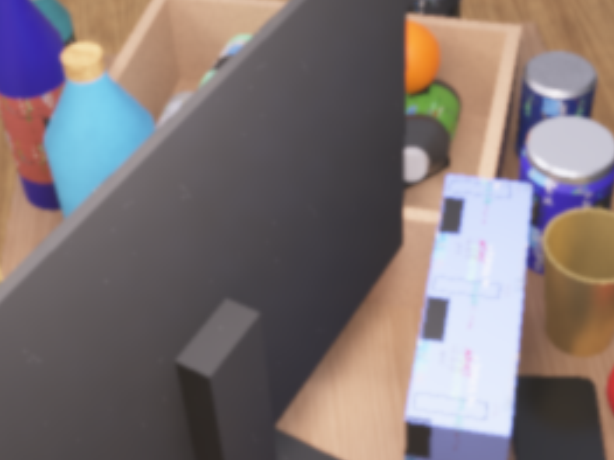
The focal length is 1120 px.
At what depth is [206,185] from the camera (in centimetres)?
63.1

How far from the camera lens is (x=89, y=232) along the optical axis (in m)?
0.545

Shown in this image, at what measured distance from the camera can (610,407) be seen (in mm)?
935

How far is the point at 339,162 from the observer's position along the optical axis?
0.790m

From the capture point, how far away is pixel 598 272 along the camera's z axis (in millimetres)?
1009

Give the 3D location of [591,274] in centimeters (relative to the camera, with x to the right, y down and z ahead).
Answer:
(25.8, 4.0, 101.4)

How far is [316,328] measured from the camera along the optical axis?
0.864 meters

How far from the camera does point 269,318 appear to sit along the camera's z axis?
777mm

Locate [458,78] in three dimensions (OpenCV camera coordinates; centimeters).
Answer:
(16.5, -16.5, 120.4)

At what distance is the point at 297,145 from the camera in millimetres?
719

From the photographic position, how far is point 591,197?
3.239ft
